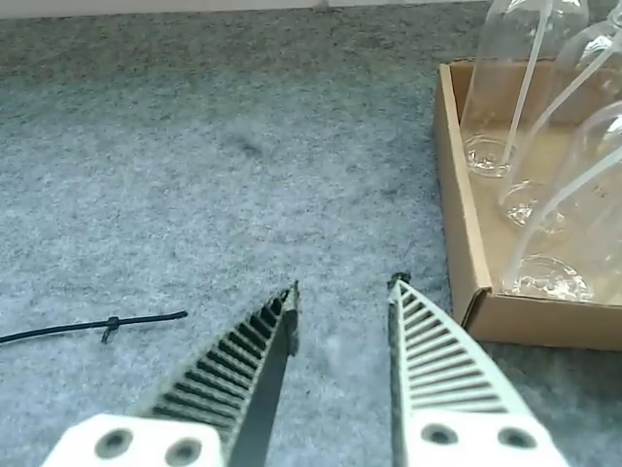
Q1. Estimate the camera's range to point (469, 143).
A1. I'd say 260 mm.

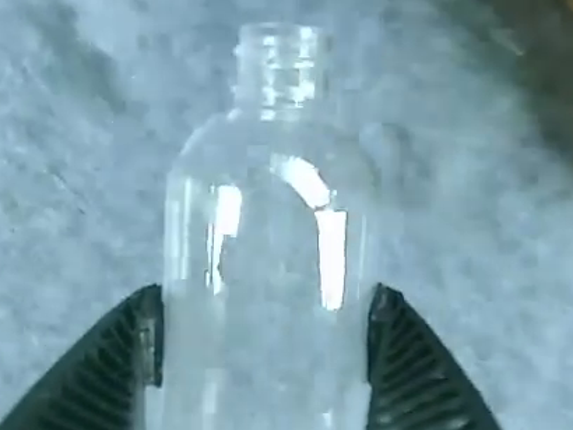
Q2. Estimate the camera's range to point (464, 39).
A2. I'd say 190 mm.

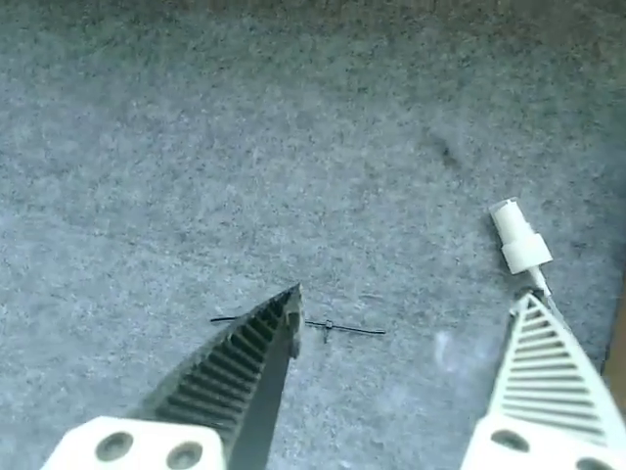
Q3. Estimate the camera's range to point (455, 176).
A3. I'd say 276 mm.

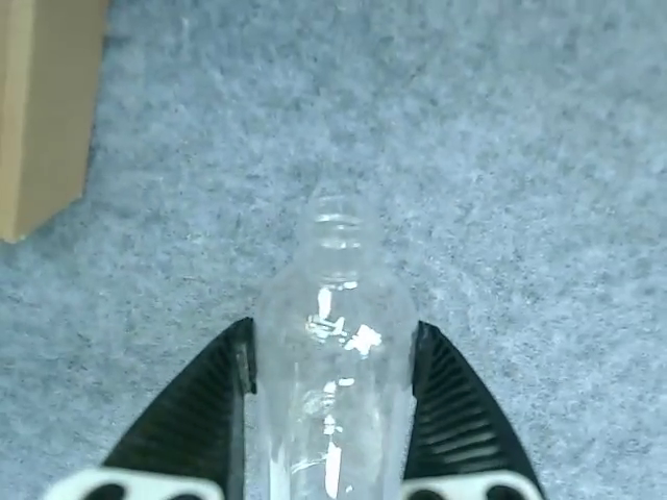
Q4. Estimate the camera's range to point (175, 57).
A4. I'd say 149 mm.

